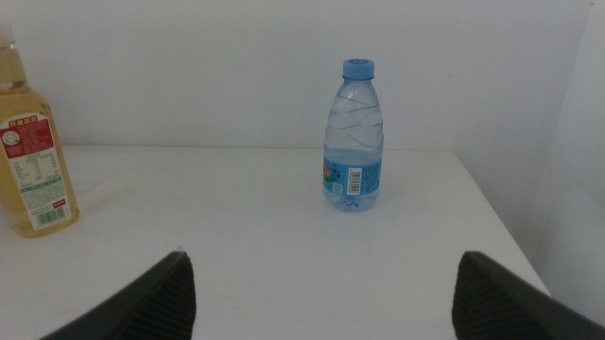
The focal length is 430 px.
The yellow bottle seen at (34,161) has a depth from the camera of 411 millimeters.
The lateral move that lines the hand up with the yellow bottle seen at (34,161) is 263 millimeters left.
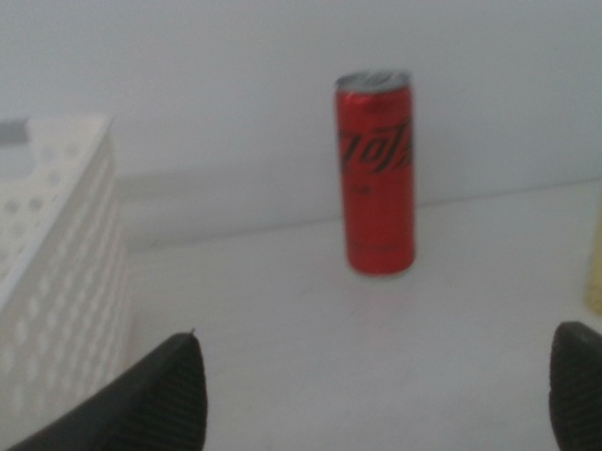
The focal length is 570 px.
The cola can seen at (378,173) has a depth from the camera of 391 millimeters.
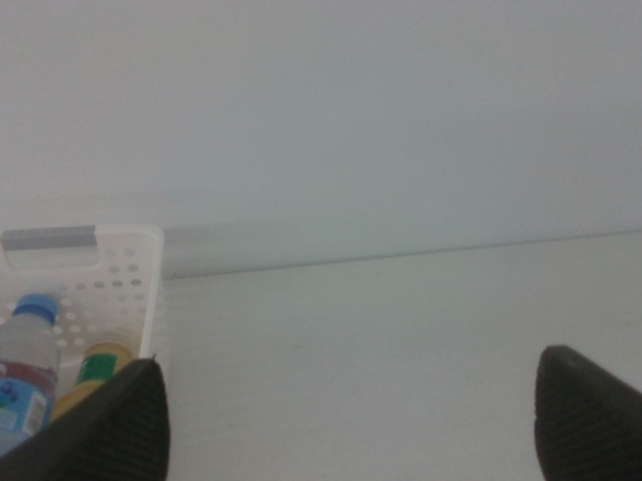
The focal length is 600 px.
The yellow-liquid bottle seen at (99,368) has a depth from the camera of 504 millimeters.
